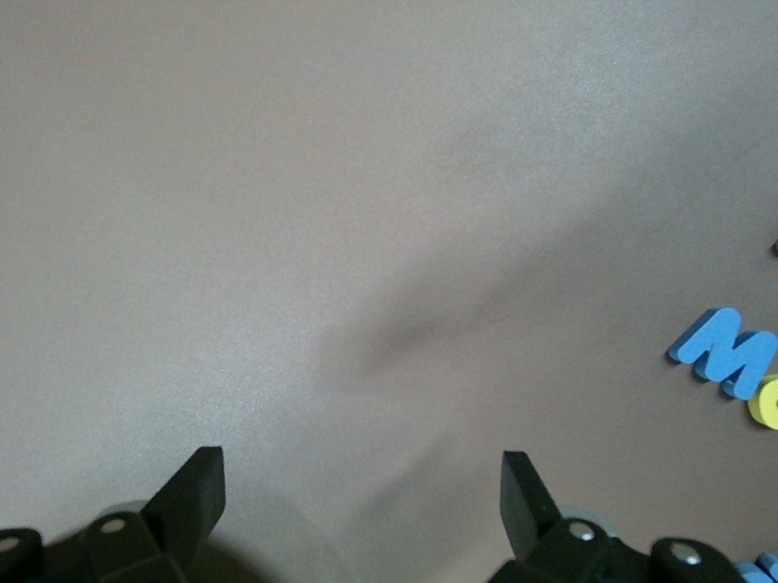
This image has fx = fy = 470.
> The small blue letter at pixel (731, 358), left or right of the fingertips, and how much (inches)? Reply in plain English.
Roughly 6.3 inches right.
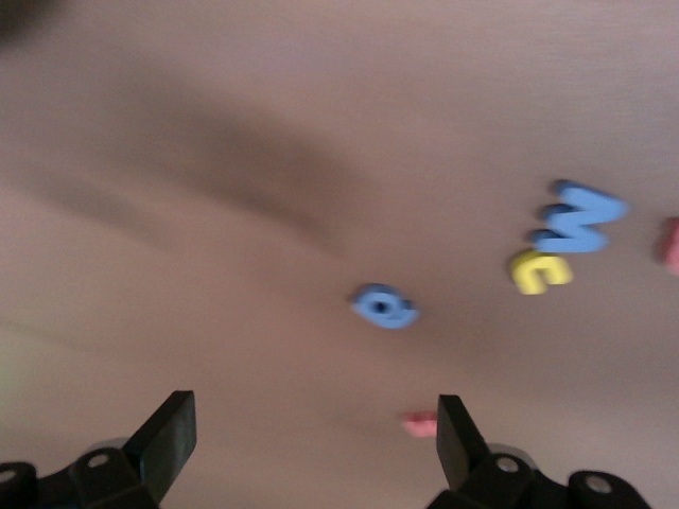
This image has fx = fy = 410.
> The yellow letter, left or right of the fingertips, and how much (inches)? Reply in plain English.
Roughly 4.4 inches right.
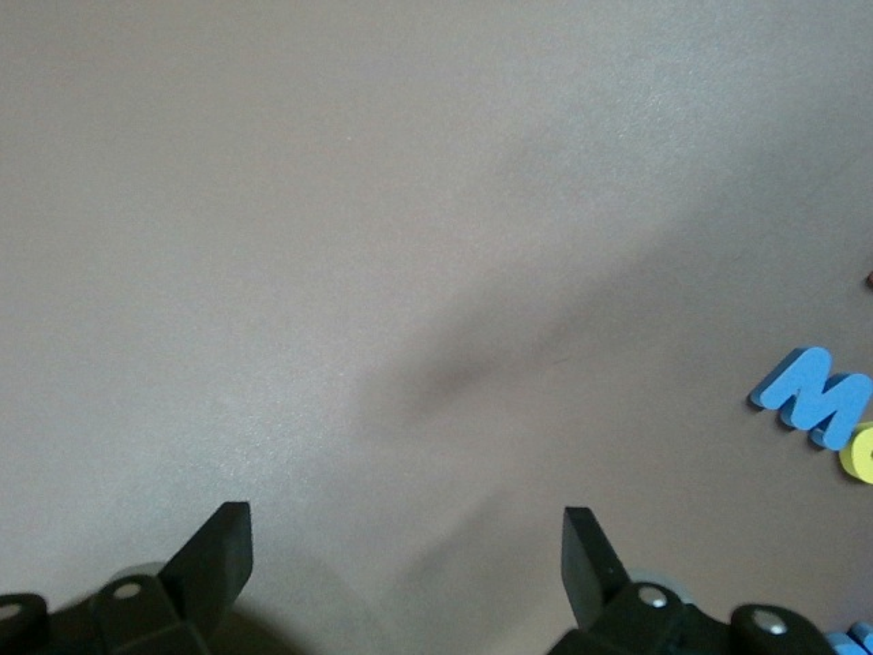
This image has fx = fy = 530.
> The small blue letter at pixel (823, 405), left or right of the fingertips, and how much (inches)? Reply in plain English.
Roughly 6.4 inches right.
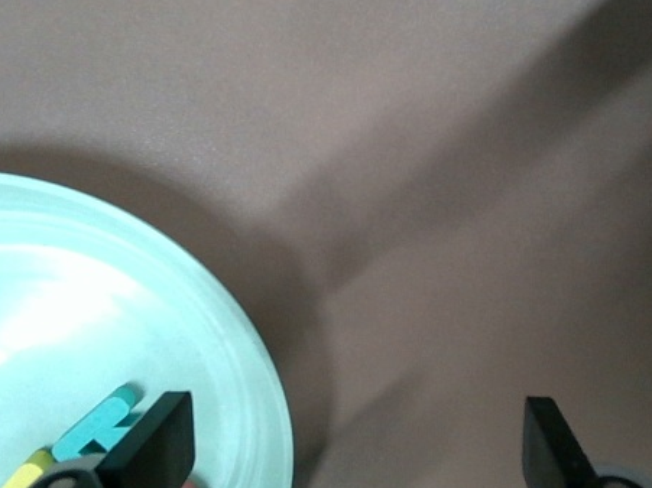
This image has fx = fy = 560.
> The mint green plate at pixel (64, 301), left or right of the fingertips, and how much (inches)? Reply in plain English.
Roughly 4.3 inches left.
